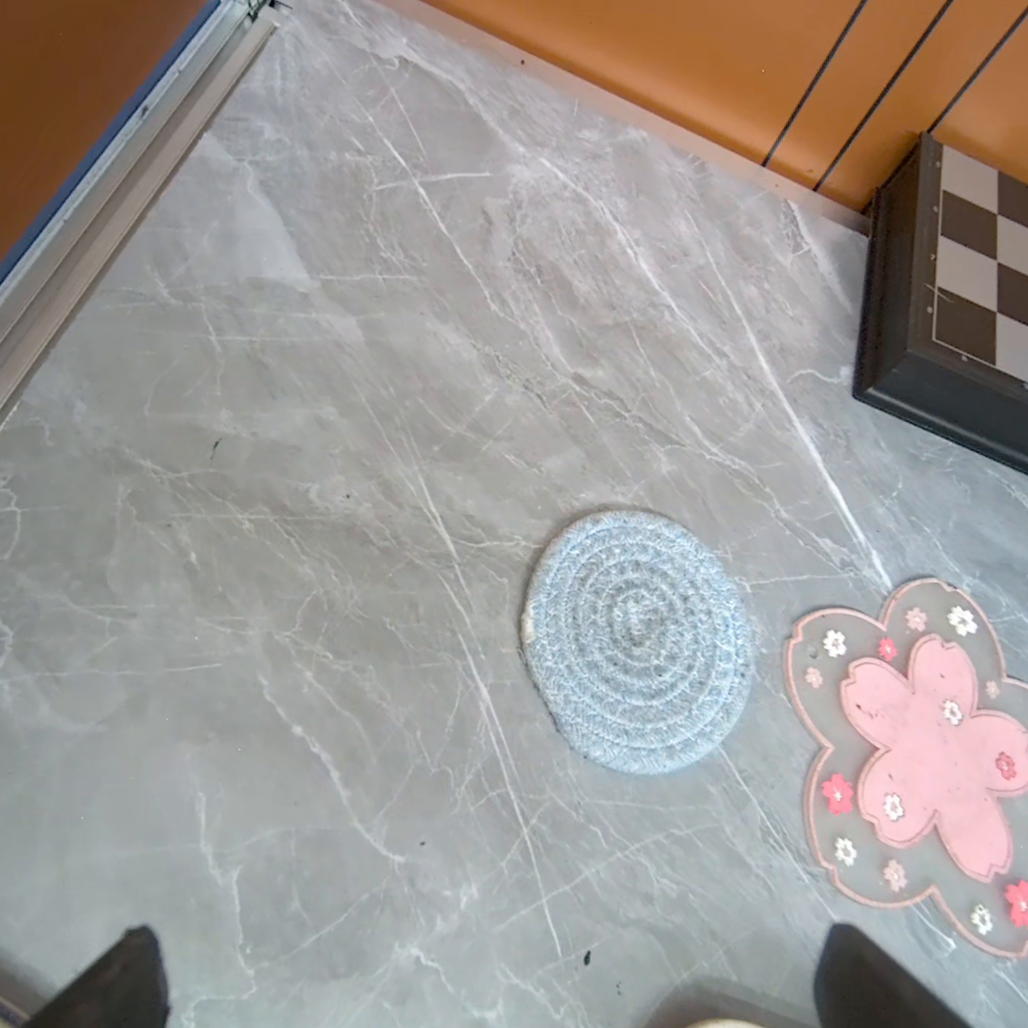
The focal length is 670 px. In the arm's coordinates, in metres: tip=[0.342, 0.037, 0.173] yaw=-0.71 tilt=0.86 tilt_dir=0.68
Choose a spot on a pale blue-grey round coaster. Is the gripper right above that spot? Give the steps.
Pale blue-grey round coaster: at (638, 639)
Spot straight below the gripper: (394, 909)
Offset right in the picture: about 0.099 m
Offset up in the picture: about 0.097 m
Picture right, in the arm's axes = (cos(yaw), sin(yaw)) = (cos(-0.71), sin(-0.71)) = (0.758, -0.652)
Picture up, in the arm's axes = (-sin(yaw), cos(yaw)) = (0.652, 0.758)
Move = offset right * picture right + offset up * picture up = 0.099 * (0.758, -0.652) + 0.097 * (0.652, 0.758) = (0.138, 0.009) m
Target = tip + move = (0.342, 0.037) + (0.138, 0.009) = (0.480, 0.046) m
Length of the move = sqrt(0.138^2 + 0.009^2) = 0.138 m
Lined up (within 0.02 m)? 0.138 >= 0.02, so no
